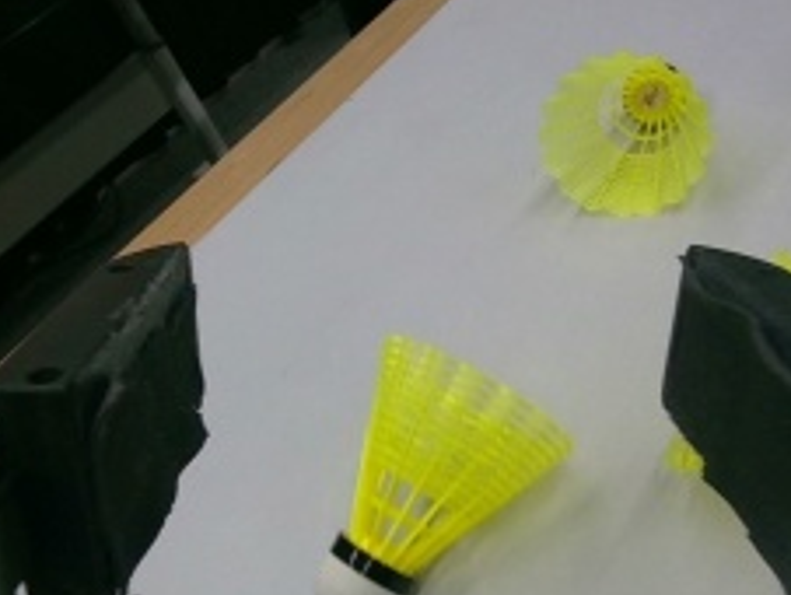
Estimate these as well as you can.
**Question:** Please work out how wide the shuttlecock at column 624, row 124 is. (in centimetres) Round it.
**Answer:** 6 cm

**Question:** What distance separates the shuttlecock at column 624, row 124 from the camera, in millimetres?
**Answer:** 321 mm

